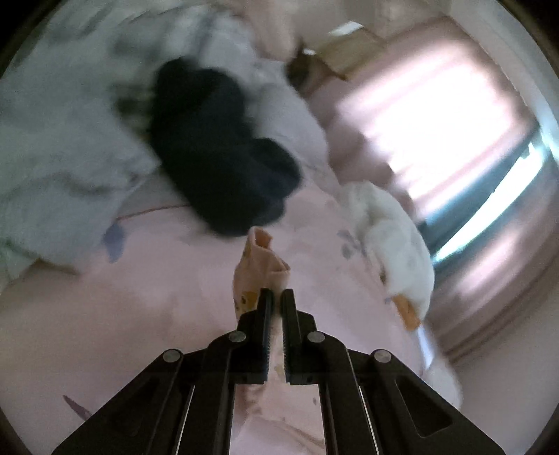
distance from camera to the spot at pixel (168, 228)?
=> 21.4 cm.
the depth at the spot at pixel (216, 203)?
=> 25.9 cm.
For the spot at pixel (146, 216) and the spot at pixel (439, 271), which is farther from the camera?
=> The spot at pixel (439, 271).
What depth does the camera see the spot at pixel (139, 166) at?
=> 17.3 cm.
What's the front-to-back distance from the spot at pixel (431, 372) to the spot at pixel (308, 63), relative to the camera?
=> 44.3 cm.
